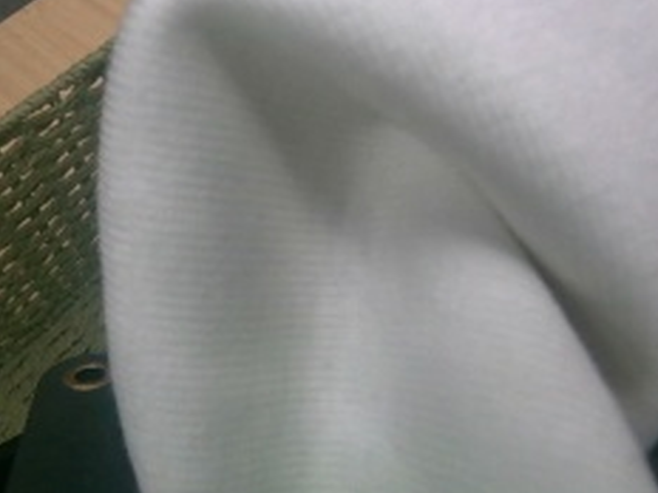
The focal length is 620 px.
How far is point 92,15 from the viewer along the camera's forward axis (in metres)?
0.42

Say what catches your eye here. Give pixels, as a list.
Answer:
- cloth (418, 216)

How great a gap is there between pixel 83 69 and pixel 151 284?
209 mm

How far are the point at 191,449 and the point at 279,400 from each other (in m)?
0.01

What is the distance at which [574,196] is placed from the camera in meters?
0.06

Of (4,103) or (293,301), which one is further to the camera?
(4,103)

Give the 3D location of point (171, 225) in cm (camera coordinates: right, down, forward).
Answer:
(-1.5, -0.2, 5.7)

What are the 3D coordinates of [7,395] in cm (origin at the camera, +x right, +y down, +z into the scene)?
(-15.3, 7.1, 28.2)

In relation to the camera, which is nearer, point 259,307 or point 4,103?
point 259,307

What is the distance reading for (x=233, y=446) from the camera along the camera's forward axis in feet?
0.21

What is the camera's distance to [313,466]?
0.07 m

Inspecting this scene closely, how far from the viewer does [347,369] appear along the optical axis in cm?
6.8

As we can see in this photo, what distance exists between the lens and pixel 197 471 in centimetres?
6.4

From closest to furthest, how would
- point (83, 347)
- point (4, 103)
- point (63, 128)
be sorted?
point (63, 128), point (83, 347), point (4, 103)

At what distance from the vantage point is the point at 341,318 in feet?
0.22

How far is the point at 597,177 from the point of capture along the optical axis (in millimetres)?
55

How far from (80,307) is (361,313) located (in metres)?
0.27
